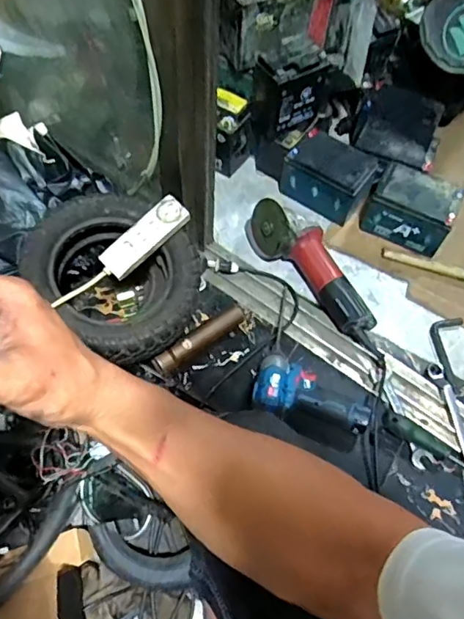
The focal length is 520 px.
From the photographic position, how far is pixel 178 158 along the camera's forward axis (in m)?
0.788

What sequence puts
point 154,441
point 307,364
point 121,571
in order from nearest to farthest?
point 154,441 < point 121,571 < point 307,364

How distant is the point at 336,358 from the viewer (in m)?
0.897

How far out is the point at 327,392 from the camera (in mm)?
844

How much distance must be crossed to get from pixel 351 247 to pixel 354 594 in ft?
2.441

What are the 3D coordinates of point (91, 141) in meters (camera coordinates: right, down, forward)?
(-0.249, -0.295, 0.955)

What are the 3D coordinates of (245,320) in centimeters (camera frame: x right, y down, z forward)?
(2.4, 2.1, 92.7)

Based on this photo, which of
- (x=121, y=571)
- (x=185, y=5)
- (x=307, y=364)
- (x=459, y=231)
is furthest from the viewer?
(x=459, y=231)

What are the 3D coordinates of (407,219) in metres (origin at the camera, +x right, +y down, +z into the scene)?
(0.325, -0.163, 0.987)

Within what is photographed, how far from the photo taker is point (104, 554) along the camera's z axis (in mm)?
720

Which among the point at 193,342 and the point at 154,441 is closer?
the point at 154,441

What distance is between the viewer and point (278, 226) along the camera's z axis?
945mm

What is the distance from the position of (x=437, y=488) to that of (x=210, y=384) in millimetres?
393

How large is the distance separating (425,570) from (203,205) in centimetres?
71.2

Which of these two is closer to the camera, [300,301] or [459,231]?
[300,301]

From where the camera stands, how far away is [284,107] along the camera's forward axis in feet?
3.161

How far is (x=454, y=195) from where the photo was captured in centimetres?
97.6

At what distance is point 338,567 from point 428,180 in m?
0.815

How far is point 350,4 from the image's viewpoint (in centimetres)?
97.7

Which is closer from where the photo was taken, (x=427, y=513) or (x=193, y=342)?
(x=427, y=513)

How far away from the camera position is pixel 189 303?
0.776 metres

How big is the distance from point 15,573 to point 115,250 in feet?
1.614

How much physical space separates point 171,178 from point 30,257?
23.9 cm
